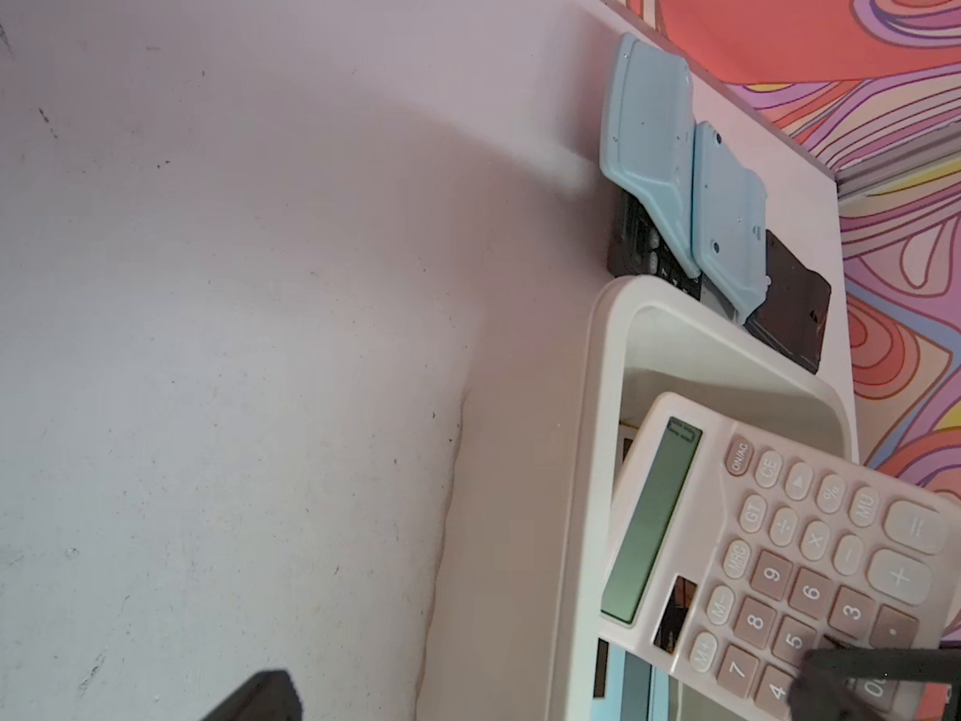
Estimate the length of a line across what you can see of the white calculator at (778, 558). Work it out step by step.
Actual size ≈ 12.0 cm
Endpoints: (722, 704), (820, 451)
Apparent size = √((820 - 722)² + (704 - 451)²) = 271 px
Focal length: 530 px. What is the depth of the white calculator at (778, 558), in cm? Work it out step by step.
Depth = focal length × actual size / apparent size = 530 × 12.0 / 271 = 23.5 cm
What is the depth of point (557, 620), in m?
0.182
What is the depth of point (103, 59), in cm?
22.6
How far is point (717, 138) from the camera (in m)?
0.436
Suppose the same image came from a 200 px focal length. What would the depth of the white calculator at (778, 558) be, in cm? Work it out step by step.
Depth = focal length × actual size / apparent size = 200 × 12.0 / 271 = 8.9 cm
